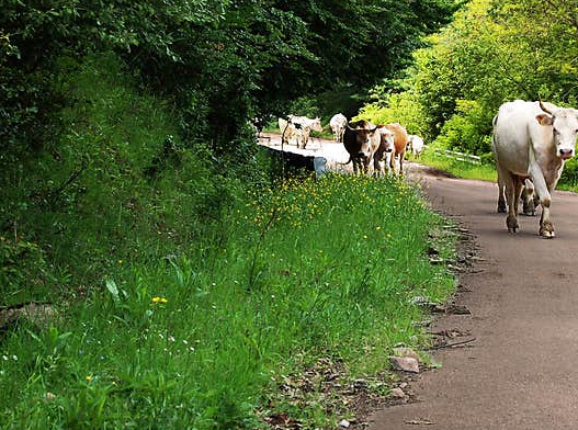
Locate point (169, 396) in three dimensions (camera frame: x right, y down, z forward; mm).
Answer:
(-660, 1005, 5986)

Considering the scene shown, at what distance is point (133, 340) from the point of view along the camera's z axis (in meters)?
7.21

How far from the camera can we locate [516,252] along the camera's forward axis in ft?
49.2

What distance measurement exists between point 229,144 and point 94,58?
348 centimetres

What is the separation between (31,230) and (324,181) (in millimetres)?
10966

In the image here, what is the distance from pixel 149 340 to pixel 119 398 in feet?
4.53

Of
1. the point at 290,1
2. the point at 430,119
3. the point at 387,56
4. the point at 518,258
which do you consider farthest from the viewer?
the point at 430,119

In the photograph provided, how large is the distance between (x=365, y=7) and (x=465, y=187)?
18.4 metres

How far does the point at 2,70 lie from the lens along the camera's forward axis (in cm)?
940

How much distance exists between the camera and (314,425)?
6.46 metres

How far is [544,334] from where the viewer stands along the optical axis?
913 cm

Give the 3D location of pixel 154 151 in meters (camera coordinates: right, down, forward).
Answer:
(-1.76, -0.82, 14.00)

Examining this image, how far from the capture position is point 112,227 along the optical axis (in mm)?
11074

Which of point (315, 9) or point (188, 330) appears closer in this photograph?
point (188, 330)

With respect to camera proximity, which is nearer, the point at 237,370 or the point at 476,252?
the point at 237,370

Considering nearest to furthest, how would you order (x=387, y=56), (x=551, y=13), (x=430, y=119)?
(x=387, y=56), (x=551, y=13), (x=430, y=119)

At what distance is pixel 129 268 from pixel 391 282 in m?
2.69

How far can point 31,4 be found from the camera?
8630 mm

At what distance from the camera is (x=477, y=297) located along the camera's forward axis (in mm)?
11127

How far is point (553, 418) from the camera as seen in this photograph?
6395 millimetres

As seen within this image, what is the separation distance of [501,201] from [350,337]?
14.5 metres

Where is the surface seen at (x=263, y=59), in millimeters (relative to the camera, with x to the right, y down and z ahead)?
(-378, -2326, 15969)

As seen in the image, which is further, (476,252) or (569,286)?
(476,252)
